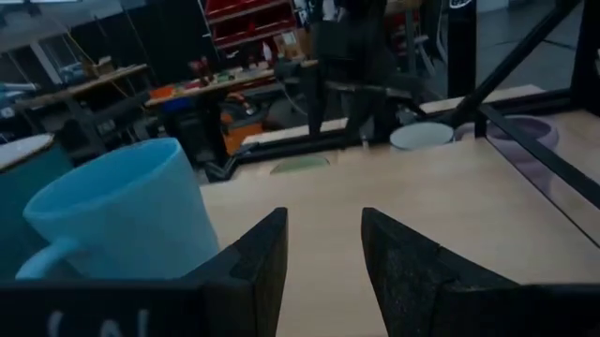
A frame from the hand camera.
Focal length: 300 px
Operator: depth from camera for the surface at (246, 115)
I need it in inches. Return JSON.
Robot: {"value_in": 99.0}
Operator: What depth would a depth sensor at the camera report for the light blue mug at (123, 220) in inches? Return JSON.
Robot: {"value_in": 6.1}
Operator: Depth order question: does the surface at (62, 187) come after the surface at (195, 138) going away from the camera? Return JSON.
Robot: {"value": false}
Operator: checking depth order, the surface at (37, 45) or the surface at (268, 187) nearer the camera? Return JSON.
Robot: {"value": "surface at (268, 187)"}
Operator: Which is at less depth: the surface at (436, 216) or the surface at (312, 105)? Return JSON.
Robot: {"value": "surface at (436, 216)"}
